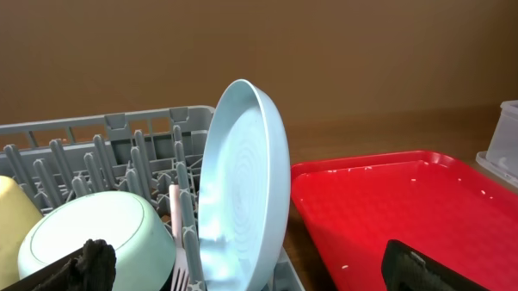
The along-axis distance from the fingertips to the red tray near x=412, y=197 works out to 259 millimeters.
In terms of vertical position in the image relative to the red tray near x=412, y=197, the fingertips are further down.
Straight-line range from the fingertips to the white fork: 166 millimeters.
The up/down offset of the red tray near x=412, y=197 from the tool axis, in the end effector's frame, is 156 millimeters down.
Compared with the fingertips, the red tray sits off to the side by 234 millimeters right.
